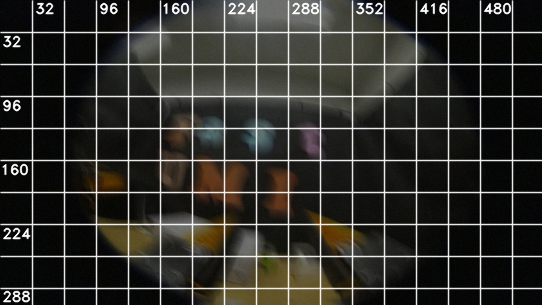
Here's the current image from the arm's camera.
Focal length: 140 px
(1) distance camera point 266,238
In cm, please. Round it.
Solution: 69 cm
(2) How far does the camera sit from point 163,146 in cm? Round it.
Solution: 88 cm
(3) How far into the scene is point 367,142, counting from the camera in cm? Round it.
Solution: 85 cm
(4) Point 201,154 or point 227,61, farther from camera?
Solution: point 227,61
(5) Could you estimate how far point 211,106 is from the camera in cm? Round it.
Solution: 105 cm
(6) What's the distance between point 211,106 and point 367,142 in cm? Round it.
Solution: 137 cm
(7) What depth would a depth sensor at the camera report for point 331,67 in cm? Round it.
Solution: 151 cm
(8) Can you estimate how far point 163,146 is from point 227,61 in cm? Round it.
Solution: 179 cm
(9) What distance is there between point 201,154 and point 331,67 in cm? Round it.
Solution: 221 cm
